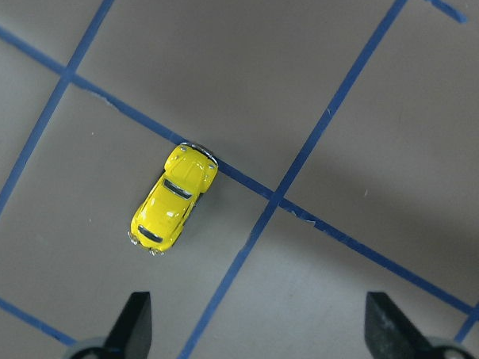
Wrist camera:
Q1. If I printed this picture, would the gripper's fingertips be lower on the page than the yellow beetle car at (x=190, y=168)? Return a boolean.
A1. True.

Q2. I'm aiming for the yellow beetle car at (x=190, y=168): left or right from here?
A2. Left.

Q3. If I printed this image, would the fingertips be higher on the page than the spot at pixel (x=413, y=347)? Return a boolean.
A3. True.

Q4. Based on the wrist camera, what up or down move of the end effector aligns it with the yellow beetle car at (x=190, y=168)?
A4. Up by 4.2 centimetres.

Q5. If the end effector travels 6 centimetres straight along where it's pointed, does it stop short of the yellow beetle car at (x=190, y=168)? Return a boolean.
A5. True

